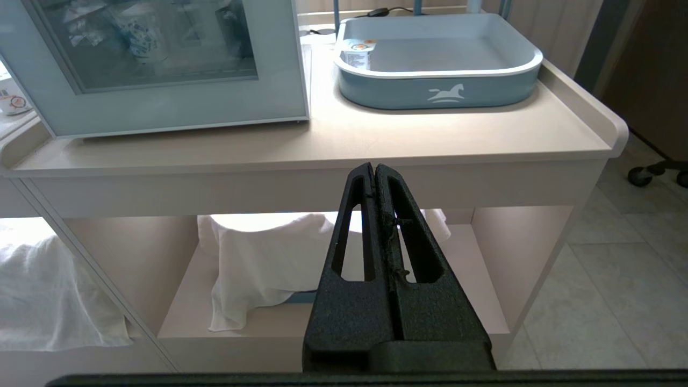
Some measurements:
Query: Am I right that the surface at <218, 364> is closer to the camera than the surface at <575, 207>, or not? Reply YES or NO.
Result: NO
Query: Who's closer to the camera, the surface at <325, 215> or the surface at <115, 144>?
Result: The surface at <115, 144>
Query: Can you tell how far the surface at <625, 273> is from the camera? Roughly is fine.
Result: 134 cm
Query: Which object lies further away from the lens, the surface at <86, 287> or the surface at <527, 180>?
Result: The surface at <86, 287>
Query: Estimate the true distance between the surface at <575, 207> and the surface at <325, 215>. Roughly is fine.
Result: 44 cm
Query: How far apart are the surface at <218, 364> and the surface at <625, 273> in real space, point to point? Roughly is fine.
Result: 149 cm
